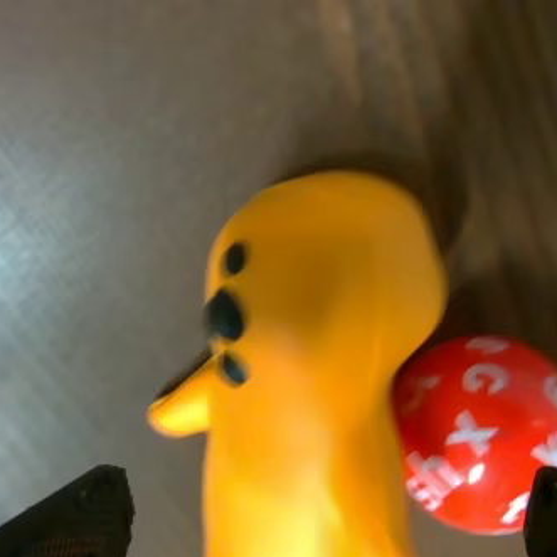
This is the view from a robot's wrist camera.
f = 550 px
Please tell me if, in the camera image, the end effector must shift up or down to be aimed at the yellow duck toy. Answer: The gripper should go up.
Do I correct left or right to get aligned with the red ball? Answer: My answer: right.
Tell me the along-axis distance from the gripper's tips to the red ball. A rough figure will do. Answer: 62 mm more.
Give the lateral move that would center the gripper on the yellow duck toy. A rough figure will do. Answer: 2 mm right, more or less.
